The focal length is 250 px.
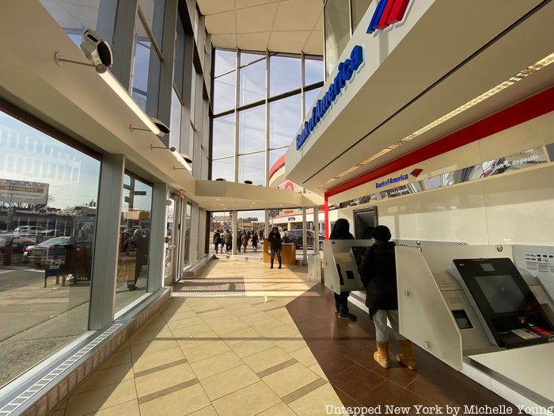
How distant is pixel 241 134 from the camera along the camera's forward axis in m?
11.3

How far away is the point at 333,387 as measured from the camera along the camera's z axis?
2.12 m

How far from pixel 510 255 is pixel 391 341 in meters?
1.71

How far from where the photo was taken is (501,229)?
2246 millimetres

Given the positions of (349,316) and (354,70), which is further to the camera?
(349,316)

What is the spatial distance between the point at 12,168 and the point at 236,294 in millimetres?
4128

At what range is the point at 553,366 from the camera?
1.73 metres

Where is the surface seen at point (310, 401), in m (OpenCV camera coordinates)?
(0.27, 1.53, 1.94)

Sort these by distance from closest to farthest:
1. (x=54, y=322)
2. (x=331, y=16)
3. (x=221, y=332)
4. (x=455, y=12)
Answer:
1. (x=455, y=12)
2. (x=54, y=322)
3. (x=221, y=332)
4. (x=331, y=16)

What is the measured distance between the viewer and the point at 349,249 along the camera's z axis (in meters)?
3.99

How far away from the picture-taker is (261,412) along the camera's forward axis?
6.00 ft

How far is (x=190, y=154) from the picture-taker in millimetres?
8141

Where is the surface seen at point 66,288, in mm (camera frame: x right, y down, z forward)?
(-2246, 859, 2619)

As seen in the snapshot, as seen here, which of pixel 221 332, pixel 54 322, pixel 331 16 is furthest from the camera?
pixel 331 16

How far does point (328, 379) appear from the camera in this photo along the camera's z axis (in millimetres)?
2223

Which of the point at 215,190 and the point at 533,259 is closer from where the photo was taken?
the point at 533,259

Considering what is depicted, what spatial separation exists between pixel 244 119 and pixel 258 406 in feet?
36.2

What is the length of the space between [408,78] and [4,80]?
277cm

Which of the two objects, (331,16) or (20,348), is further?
(331,16)

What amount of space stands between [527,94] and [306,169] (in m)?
3.23

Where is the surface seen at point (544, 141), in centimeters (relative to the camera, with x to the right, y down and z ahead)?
(202, -50, 186)

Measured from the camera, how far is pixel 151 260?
4883 mm

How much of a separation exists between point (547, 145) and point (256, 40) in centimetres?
1111
